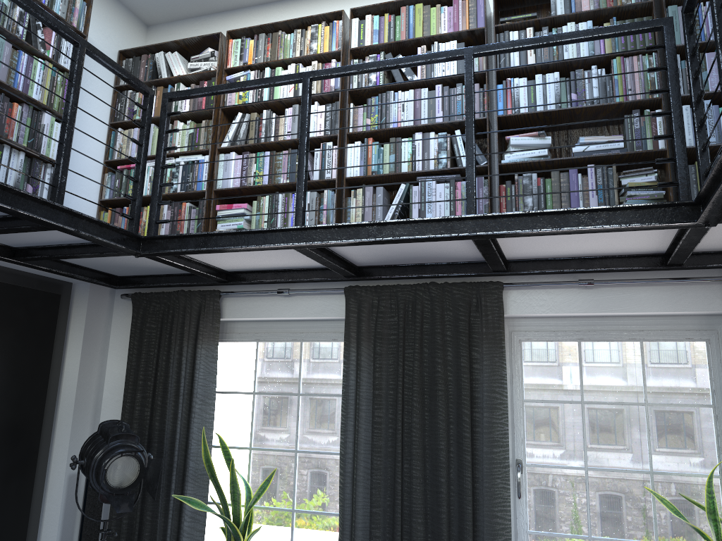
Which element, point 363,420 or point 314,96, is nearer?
point 363,420

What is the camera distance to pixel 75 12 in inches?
150

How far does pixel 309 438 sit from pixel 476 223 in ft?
6.24

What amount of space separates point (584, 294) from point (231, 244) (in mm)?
1909

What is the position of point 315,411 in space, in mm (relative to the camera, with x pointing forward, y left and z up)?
(3897, 284, -1038)

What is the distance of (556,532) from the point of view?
3.31 m

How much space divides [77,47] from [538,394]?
2.98 metres

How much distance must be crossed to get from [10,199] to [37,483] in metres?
2.18

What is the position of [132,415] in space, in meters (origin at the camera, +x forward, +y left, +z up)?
(4.03, 1.48, -1.10)

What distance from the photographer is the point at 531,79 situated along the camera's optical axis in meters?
3.66

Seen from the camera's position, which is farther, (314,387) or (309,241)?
(314,387)

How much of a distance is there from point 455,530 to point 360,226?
1.68 m

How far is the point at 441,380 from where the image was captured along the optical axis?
342cm

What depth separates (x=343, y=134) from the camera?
3.88m

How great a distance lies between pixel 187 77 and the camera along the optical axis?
4332 millimetres

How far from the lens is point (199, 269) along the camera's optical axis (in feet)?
12.5

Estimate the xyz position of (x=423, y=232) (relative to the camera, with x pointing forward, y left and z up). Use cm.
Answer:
(281, -28, 6)

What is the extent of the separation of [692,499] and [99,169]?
4100 mm

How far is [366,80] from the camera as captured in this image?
152 inches

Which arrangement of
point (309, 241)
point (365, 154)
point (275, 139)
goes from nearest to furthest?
1. point (309, 241)
2. point (365, 154)
3. point (275, 139)

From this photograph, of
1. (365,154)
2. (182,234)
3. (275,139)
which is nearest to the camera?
(182,234)

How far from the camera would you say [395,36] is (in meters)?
3.88

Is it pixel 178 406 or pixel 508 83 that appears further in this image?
pixel 178 406
